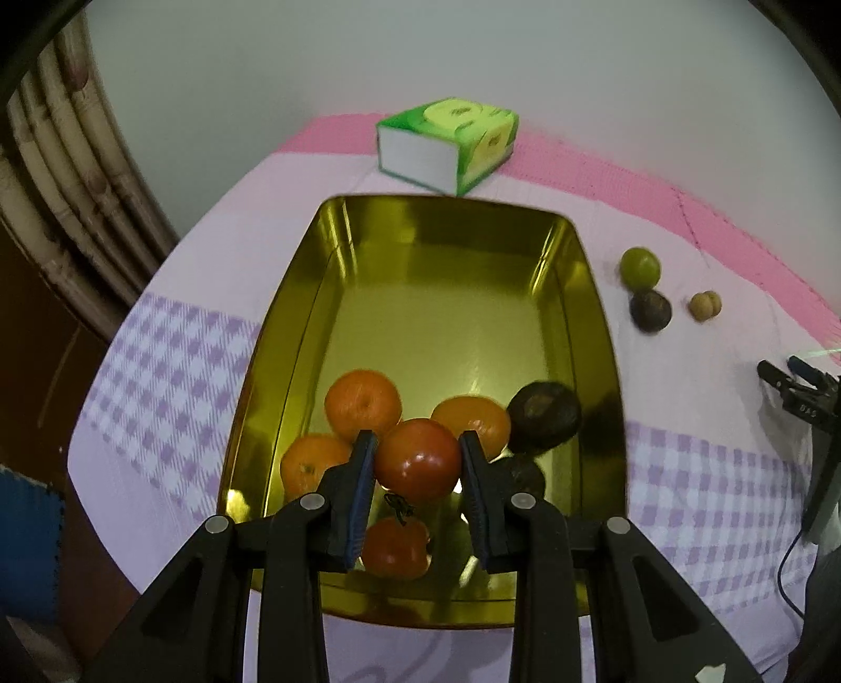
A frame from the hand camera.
1. If they were matching objects, which would take up fewer pixels in this wrist-camera shot, the green fruit at pixel column 637, row 266 or the red tomato at pixel column 419, row 456?
The green fruit.
2. Facing the camera, which way do I nudge the red tomato at pixel column 419, row 456 so it gets nearer the green fruit at pixel column 637, row 266, my left or right?
Left.
3. If this scene were split into depth-ordered layers for compositing, would the layer for the green fruit at pixel column 637, row 266 sit below the layer for the red tomato at pixel column 419, row 456?
Yes.
4. With left and right reversed by mistake, which of the red tomato at pixel column 419, row 456 or the green fruit at pixel column 637, row 266 would be picked as 'the one on the right'?
The red tomato.
